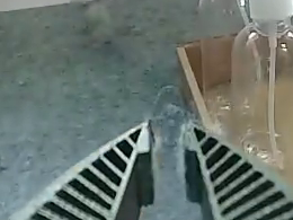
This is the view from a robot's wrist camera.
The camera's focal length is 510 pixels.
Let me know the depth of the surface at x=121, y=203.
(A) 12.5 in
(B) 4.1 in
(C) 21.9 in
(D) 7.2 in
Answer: B
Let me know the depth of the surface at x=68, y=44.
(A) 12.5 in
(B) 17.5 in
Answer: B
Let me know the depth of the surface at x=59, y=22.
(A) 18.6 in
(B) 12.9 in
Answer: A
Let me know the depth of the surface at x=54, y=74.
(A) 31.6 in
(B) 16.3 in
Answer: B
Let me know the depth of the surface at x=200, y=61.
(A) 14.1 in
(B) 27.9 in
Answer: A
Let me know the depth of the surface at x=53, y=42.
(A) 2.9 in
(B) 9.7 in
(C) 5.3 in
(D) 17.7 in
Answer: D
